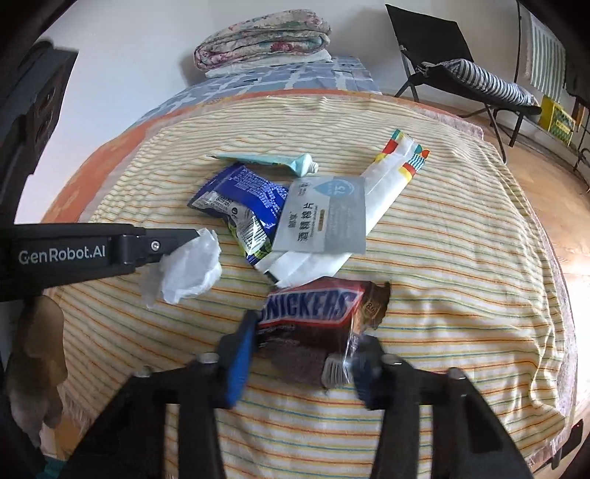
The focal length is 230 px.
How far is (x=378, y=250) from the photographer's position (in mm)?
150

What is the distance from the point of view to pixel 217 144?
253mm

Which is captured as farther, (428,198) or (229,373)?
(428,198)

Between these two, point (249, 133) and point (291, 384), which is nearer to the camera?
point (291, 384)

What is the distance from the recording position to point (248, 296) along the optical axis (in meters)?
0.139

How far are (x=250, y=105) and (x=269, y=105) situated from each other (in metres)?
0.035

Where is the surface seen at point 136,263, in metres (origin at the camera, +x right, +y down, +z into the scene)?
(-0.077, 0.003, 0.090)

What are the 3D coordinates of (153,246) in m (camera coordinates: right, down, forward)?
(-0.072, -0.005, 0.098)

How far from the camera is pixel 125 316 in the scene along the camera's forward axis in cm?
13.6

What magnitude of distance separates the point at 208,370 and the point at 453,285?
154 millimetres

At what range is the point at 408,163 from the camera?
0.588ft

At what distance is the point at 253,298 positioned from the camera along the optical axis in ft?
0.451

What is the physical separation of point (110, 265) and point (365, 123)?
1.023ft

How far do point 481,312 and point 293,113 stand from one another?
33.0 cm

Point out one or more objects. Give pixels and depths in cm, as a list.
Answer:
- wipe sachet (325,217): 15.2 cm
- tube (273,160): 18.2 cm
- blue packet (243,206): 15.3 cm

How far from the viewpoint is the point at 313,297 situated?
0.324 ft

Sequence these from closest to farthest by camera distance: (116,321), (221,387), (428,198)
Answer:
1. (221,387)
2. (116,321)
3. (428,198)

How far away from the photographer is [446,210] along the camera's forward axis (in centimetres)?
16.7
